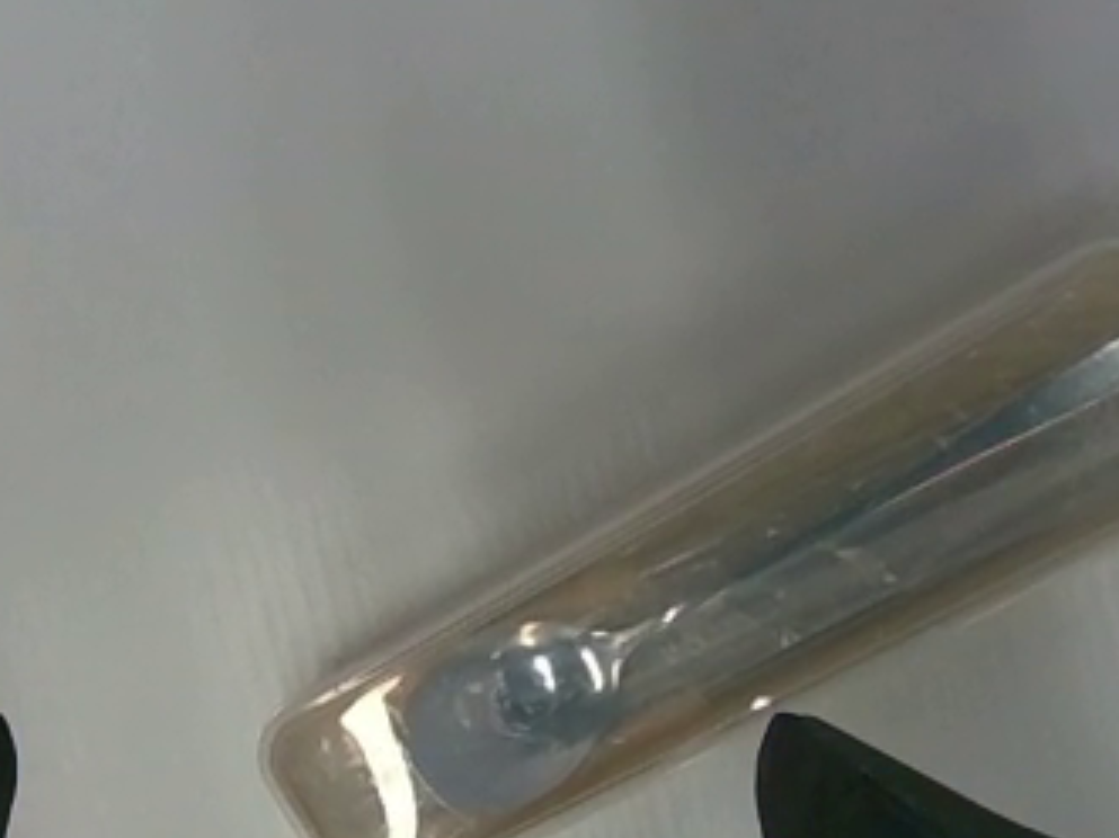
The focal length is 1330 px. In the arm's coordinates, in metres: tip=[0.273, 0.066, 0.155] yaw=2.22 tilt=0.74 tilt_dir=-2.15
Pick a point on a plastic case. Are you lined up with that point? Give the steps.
Plastic case: at (1083, 403)
Spot straight below the gripper: (577, 551)
Offset right in the image ≈ 0.092 m
Offset up in the image ≈ 0.032 m
Image right, in the arm's axes = (cos(yaw), sin(yaw)) = (cos(2.22), sin(2.22)) = (-0.605, 0.797)
Image up, in the arm's axes = (-sin(yaw), cos(yaw)) = (-0.797, -0.605)
Move = offset right × image right + offset up × image up = 0.092 × (-0.605, 0.797) + 0.032 × (-0.797, -0.605) = (-0.081, 0.054) m
Goal = tip + move = (0.273, 0.066) + (-0.081, 0.054) = (0.192, 0.120) m
Length of the move = √((-0.081)² + 0.054²) = 0.097 m
Lined up (within 0.02 m)? 0.097 ≥ 0.02, so no
